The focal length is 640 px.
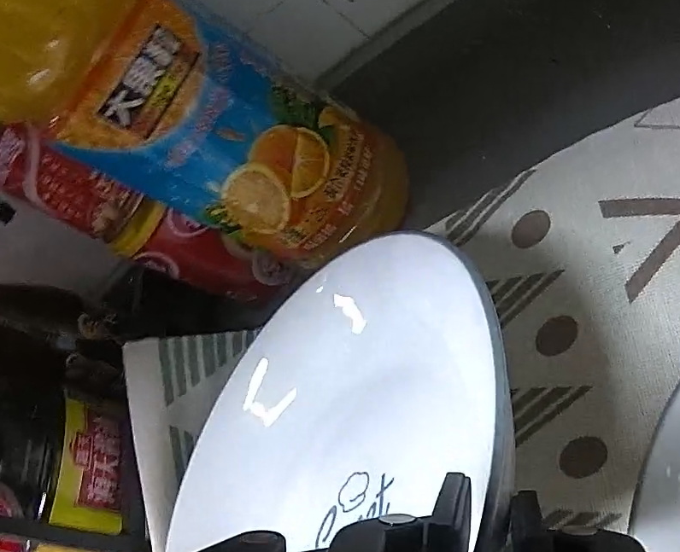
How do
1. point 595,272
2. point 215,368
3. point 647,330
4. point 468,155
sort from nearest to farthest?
point 647,330
point 595,272
point 468,155
point 215,368

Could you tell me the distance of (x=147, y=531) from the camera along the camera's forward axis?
0.934 feet

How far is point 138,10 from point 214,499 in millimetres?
183

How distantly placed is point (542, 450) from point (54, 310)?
10.95 inches

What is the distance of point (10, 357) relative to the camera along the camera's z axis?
30.9cm

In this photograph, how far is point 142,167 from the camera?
0.797 feet

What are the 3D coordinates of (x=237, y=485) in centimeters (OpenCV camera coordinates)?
(-4.1, 7.7, 23.1)

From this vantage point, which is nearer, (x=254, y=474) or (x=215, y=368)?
(x=254, y=474)

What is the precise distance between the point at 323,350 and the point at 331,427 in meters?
0.03

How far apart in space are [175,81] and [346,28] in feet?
0.37

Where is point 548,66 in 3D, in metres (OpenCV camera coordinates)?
(0.086, -0.093, 0.256)

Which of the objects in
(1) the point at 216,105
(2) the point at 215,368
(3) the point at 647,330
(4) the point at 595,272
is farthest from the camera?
(2) the point at 215,368

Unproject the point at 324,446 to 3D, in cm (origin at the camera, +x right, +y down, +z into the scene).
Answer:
(-0.7, 5.9, 21.6)

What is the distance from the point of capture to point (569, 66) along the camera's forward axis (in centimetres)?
24.9

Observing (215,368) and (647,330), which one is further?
(215,368)

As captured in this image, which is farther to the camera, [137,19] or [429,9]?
[429,9]

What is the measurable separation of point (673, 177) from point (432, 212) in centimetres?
11.2

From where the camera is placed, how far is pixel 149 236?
31.1cm

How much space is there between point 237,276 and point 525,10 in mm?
197

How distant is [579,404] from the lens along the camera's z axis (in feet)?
0.66

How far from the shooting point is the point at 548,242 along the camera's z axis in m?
0.23

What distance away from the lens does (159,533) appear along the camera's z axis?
282 millimetres

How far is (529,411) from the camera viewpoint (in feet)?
0.70
